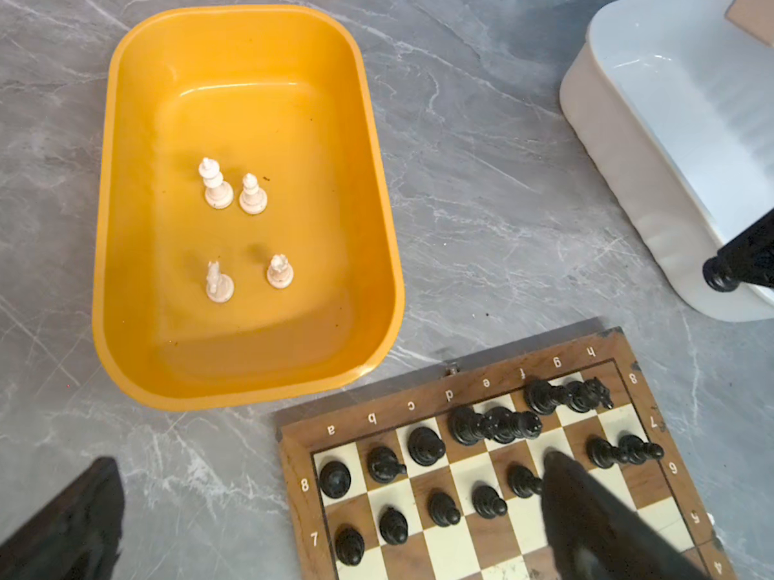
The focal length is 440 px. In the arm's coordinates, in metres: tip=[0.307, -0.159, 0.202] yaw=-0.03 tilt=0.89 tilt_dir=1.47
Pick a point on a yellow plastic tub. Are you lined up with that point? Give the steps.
Yellow plastic tub: pixel (240, 86)
Where the gripper would land, going straight down: (302, 458)
Error right in the picture ~ -0.056 m
Error up in the picture ~ 0.252 m
Picture right, in the arm's axes = (cos(yaw), sin(yaw)) = (cos(-0.03), sin(-0.03)) = (1.000, -0.030)
Picture up, in the arm's axes = (-sin(yaw), cos(yaw)) = (0.030, 1.000)
Move = error right * picture right + error up * picture up = -0.056 * (1.000, -0.030) + 0.252 * (0.030, 1.000) = (-0.048, 0.254) m
Target = tip + move = (0.307, -0.159) + (-0.048, 0.254) = (0.259, 0.095) m
Distance to move = sqrt((-0.048)**2 + 0.254**2) = 0.258 m
Lined up (within 0.02 m)? 0.258 >= 0.02, so no
